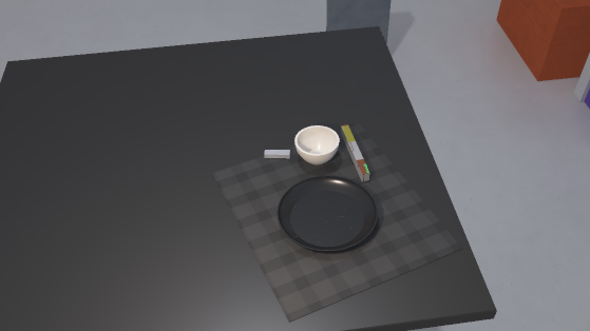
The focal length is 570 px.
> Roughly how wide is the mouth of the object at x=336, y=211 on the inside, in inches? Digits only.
7.1
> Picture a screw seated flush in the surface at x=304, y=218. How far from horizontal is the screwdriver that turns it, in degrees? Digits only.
90
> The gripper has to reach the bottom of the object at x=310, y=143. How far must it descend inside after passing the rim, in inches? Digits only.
1.7
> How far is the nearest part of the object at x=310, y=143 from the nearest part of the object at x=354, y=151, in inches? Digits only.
1.1
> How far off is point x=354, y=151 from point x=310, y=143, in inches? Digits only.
3.7
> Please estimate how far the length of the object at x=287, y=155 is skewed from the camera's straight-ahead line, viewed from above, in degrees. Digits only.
85
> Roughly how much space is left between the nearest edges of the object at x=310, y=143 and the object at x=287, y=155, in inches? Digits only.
0.8
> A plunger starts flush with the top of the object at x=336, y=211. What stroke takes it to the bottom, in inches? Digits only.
0.7
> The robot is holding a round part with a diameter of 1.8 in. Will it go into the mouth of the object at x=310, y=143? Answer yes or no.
Yes.
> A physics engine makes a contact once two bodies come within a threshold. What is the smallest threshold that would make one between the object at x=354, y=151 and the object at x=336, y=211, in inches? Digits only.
1.0
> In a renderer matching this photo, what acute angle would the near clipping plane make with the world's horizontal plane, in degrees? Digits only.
46
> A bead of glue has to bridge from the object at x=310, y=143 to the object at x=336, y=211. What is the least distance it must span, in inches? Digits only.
1.3
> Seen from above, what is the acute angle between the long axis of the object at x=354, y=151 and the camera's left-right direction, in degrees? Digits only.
77
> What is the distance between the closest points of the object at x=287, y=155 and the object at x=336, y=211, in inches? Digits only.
3.4
